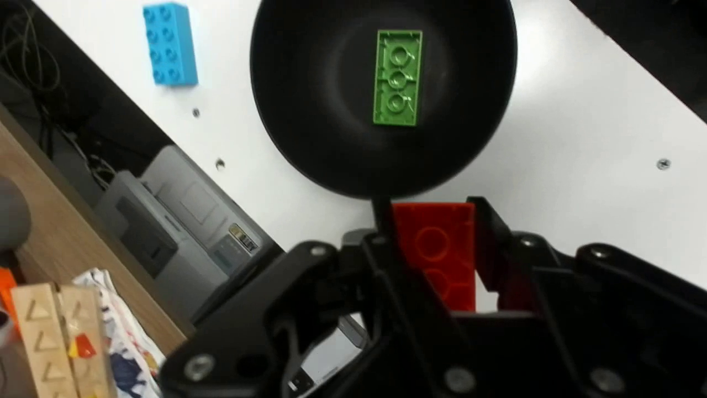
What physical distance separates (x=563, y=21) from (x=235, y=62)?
0.26 metres

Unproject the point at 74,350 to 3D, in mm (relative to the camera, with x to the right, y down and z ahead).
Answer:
(-406, 216, 586)

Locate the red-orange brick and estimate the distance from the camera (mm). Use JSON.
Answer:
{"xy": [437, 249], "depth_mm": 162}

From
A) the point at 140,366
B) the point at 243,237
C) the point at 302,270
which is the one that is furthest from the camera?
the point at 243,237

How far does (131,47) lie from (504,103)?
33.9 centimetres

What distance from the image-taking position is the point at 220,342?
0.275 feet

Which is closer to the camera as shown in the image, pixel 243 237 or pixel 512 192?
pixel 512 192

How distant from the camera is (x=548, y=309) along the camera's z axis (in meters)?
0.09

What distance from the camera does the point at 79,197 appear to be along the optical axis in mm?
577

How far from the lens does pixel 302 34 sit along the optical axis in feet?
0.98

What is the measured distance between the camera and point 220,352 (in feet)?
0.27

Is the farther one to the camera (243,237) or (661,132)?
(243,237)

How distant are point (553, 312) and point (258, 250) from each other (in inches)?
42.73

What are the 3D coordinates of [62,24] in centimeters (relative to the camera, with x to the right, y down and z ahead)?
(-28.5, -17.3, 39.6)

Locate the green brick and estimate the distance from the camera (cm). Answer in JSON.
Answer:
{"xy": [398, 77], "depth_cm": 28.9}

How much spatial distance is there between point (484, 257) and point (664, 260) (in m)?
0.22

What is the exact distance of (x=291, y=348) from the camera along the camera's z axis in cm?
10.5

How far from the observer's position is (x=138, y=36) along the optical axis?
1.226ft

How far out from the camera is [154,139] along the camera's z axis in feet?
4.56
